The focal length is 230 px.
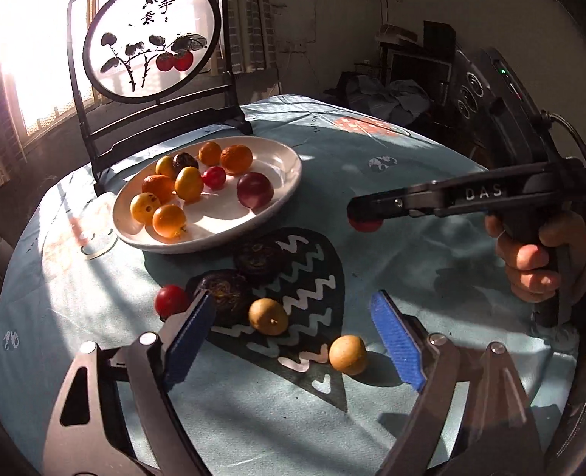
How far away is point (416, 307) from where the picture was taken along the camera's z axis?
167 millimetres

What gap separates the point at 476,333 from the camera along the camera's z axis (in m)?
0.137

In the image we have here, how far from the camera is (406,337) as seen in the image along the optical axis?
0.079 meters

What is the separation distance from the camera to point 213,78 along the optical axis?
86.0 centimetres

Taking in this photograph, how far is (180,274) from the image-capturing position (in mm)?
197

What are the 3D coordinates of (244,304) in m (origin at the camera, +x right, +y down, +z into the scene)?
(-0.035, 0.048, 0.162)

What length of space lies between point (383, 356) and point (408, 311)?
4.4 centimetres

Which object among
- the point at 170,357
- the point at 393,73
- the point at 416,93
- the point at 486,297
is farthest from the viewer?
the point at 393,73

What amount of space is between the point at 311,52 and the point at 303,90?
0.257 meters

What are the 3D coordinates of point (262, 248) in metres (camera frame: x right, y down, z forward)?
(-0.026, 0.008, 0.195)

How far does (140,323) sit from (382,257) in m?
0.228

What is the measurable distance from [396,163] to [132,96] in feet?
1.688

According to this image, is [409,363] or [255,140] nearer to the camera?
[409,363]

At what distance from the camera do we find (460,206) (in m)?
0.090

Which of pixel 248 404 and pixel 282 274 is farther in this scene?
pixel 282 274

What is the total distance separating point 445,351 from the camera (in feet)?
0.214

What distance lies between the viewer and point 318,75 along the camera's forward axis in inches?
44.95

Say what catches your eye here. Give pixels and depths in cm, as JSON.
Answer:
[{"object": "small red tomato", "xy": [170, 300], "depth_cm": 15.7}]
